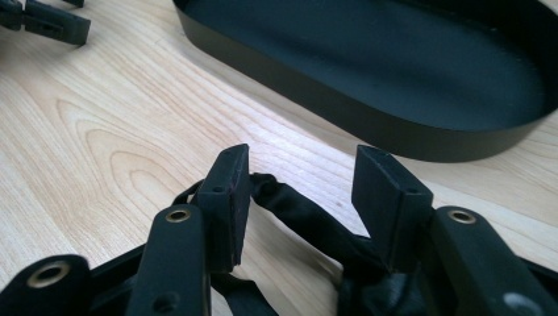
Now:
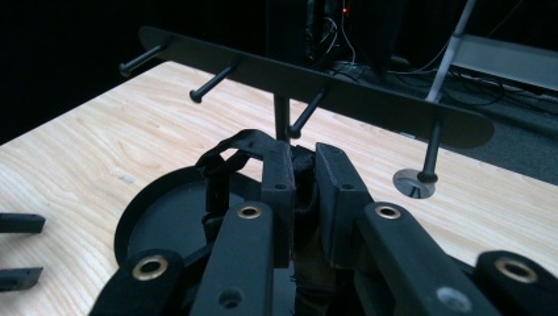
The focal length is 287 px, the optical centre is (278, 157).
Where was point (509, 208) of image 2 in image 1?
out of view
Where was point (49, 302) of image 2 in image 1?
[100, 57]
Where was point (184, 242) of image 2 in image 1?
[250, 13]
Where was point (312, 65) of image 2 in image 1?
out of view
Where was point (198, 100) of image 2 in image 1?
out of view
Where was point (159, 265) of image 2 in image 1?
on the gripper
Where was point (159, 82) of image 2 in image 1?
out of view
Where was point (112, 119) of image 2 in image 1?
out of view
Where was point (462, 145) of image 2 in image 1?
out of view
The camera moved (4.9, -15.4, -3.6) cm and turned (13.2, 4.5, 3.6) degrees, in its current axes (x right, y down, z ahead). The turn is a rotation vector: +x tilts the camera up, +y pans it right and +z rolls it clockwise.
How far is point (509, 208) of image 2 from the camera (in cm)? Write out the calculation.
In image 1: out of view, so can't triangulate
Depth by eye ≈ 32.3 cm
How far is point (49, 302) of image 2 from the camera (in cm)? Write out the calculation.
In image 1: (100, 57)
Lens distortion: small
Without the rotation = (100, 57) rotated by (-13.2, -4.5, -3.6) degrees = (73, 135)
Disparity in y = 135 - 302 = -167 px
Pixels from centre = 135 - 157 = -22 px
Depth = (focal length × move down - pixels from centre × move ahead) / disparity = (287 × (-15.4) - (-22) × (-3.6)) / (-167) = (-4419.8 - 79.2) / (-167) = -4499 / (-167) = 26.9 cm
